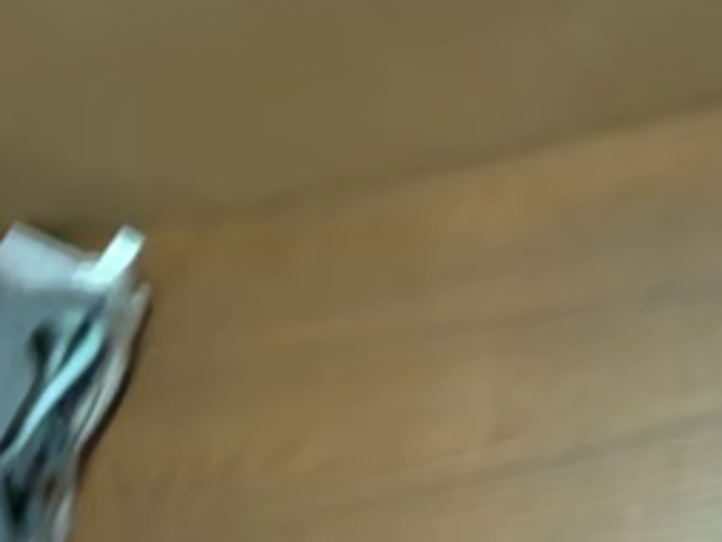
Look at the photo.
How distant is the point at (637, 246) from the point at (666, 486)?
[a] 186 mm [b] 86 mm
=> a
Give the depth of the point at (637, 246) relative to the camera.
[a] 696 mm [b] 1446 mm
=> a
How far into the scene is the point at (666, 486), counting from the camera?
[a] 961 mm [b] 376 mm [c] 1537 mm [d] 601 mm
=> d
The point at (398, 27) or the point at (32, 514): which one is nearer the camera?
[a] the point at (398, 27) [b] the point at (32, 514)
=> a
